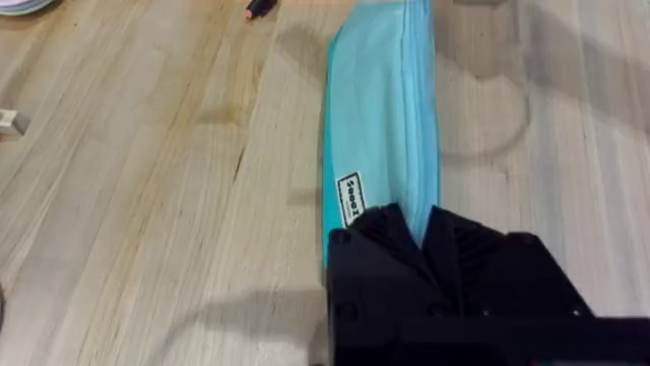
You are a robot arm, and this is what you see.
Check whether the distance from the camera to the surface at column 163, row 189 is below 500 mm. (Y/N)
Y
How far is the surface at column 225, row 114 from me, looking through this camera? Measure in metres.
~0.315 m
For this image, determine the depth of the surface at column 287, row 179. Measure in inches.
~11.5 in
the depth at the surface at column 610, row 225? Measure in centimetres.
~27.3 cm
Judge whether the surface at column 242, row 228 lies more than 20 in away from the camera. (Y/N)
N
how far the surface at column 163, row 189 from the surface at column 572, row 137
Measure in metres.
~0.331 m
